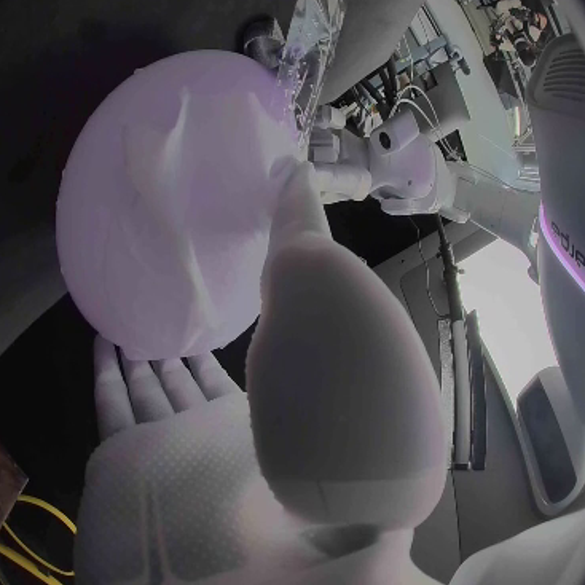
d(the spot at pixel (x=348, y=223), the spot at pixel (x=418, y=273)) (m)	1.0
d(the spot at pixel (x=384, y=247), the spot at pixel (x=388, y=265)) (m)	0.2
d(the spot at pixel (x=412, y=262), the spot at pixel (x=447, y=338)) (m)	2.1
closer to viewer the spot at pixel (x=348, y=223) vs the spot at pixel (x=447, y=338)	spot at pixel (x=447, y=338)
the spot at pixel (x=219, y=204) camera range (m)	0.1
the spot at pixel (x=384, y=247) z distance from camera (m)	2.7
